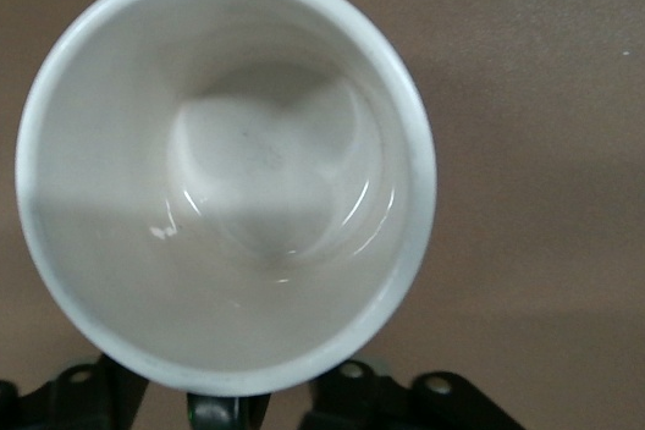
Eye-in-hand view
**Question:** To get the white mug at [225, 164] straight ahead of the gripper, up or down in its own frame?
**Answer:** You'd move up.

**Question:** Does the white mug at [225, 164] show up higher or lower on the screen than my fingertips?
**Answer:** In the frame, the white mug at [225, 164] appears higher than the fingertips.

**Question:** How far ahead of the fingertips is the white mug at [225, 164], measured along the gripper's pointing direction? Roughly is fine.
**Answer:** 1 in or so.

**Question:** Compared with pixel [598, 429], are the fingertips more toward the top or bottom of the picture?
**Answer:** The fingertips are closer to the top edge than pixel [598, 429].

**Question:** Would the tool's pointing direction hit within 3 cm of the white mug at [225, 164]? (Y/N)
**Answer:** N

